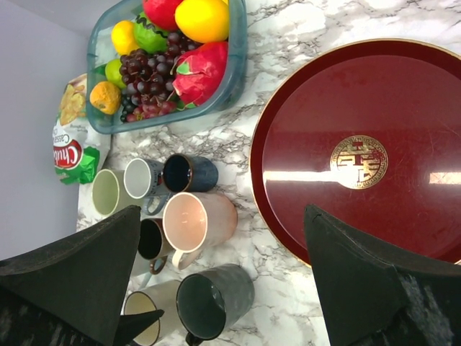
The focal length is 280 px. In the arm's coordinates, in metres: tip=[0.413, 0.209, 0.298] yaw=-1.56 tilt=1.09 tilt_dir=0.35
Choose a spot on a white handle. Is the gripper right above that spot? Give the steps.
White handle: pixel (181, 263)
Spot straight below the gripper: (338, 208)
Gap right in the picture ≈ -0.223 m
Gap up in the picture ≈ -0.082 m
Picture right, in the arm's axes = (cos(yaw), sin(yaw)) = (cos(-1.56), sin(-1.56)) = (0.011, -1.000)
Picture up, in the arm's axes = (-sin(yaw), cos(yaw)) = (1.000, 0.011)
Move = gap right × picture right + gap up × picture up = -0.223 × (0.011, -1.000) + (-0.082) × (1.000, 0.011) = (-0.084, 0.222) m
Target = tip + move = (0.413, 0.209) + (-0.084, 0.222) = (0.329, 0.431) m
Distance to move = √((-0.084)² + 0.222²) = 0.237 m
Lined up (within 0.02 m)? 0.237 ≥ 0.02, so no
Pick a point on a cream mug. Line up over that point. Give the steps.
Cream mug: pixel (199, 219)
Spot straight below the gripper: (338, 208)
Gap right in the picture ≈ -0.222 m
Gap up in the picture ≈ -0.016 m
Picture right, in the arm's axes = (cos(yaw), sin(yaw)) = (cos(-1.56), sin(-1.56)) = (0.011, -1.000)
Picture up, in the arm's axes = (-sin(yaw), cos(yaw)) = (1.000, 0.011)
Move = gap right × picture right + gap up × picture up = -0.222 × (0.011, -1.000) + (-0.016) × (1.000, 0.011) = (-0.018, 0.222) m
Target = tip + move = (0.413, 0.209) + (-0.018, 0.222) = (0.395, 0.431) m
Distance to move = √((-0.018)² + 0.222²) = 0.223 m
Lined up already (within 0.02 m)? 0.223 ≥ 0.02, so no
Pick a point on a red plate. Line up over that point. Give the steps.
Red plate: pixel (357, 137)
Spot straight below the gripper: (338, 208)
Gap right in the picture ≈ 0.030 m
Gap up in the picture ≈ 0.093 m
Picture right, in the arm's axes = (cos(yaw), sin(yaw)) = (cos(-1.56), sin(-1.56)) = (0.011, -1.000)
Picture up, in the arm's axes = (-sin(yaw), cos(yaw)) = (1.000, 0.011)
Move = gap right × picture right + gap up × picture up = 0.030 × (0.011, -1.000) + 0.093 × (1.000, 0.011) = (0.093, -0.029) m
Target = tip + move = (0.413, 0.209) + (0.093, -0.029) = (0.506, 0.180) m
Distance to move = √(0.093² + (-0.029)²) = 0.097 m
Lined up already (within 0.02 m)? 0.097 ≥ 0.02, so no
